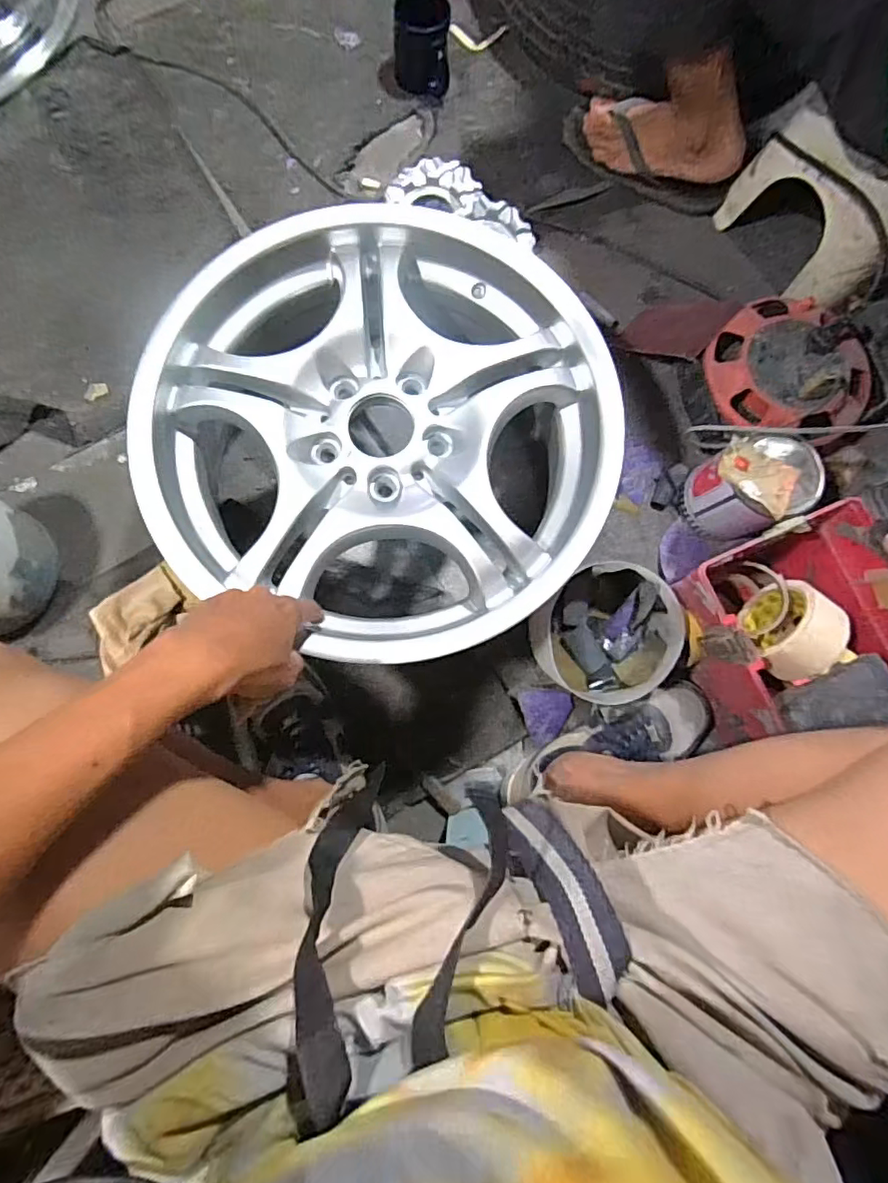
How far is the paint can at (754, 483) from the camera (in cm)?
67.2
